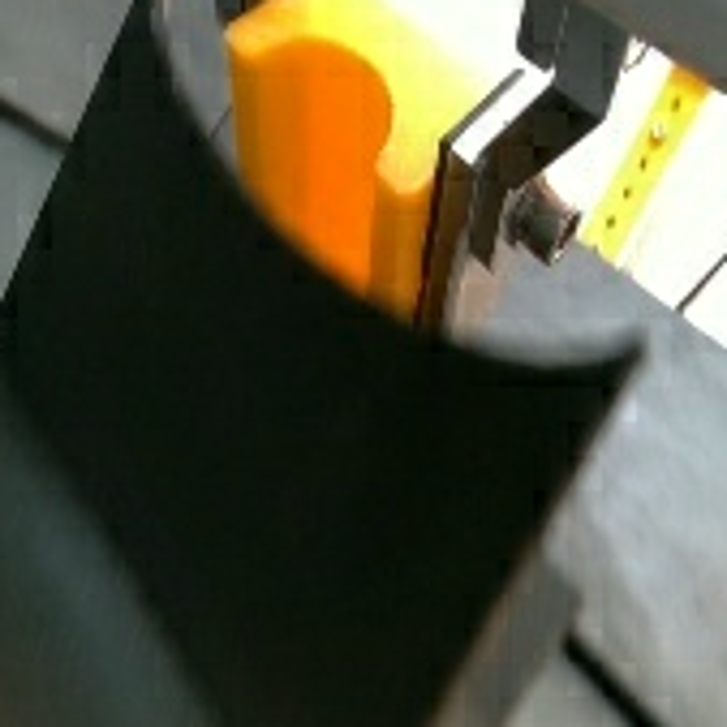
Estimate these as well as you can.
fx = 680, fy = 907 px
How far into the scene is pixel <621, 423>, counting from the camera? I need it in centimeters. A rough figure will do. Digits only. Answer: 37
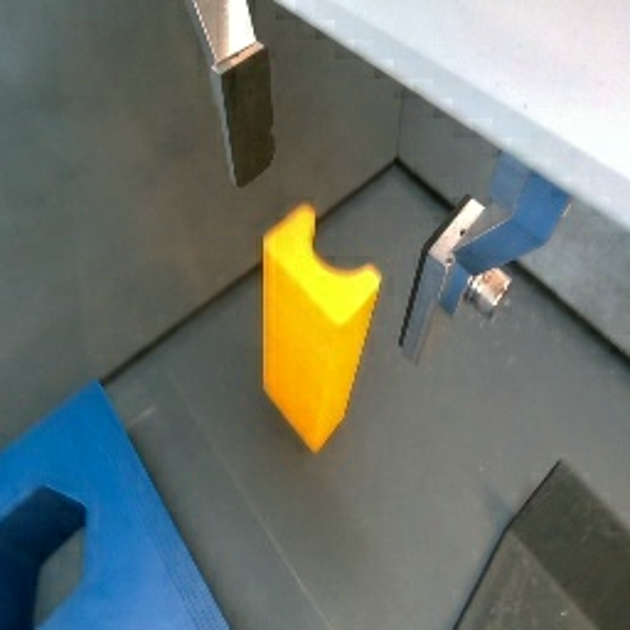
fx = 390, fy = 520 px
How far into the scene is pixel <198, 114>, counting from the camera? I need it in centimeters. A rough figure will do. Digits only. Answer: 26
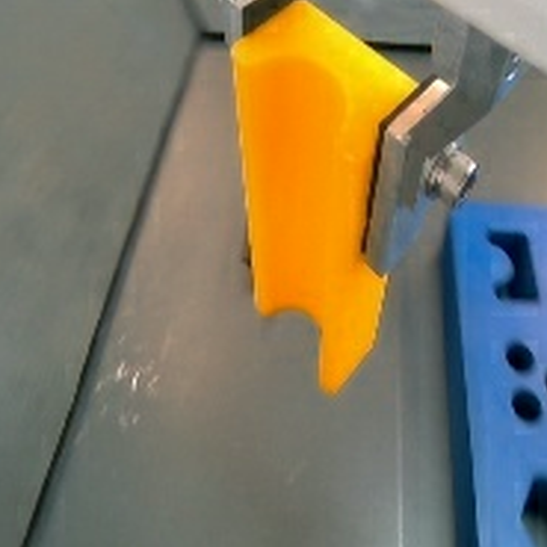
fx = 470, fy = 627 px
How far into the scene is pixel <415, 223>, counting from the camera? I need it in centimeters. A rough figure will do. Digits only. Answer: 12
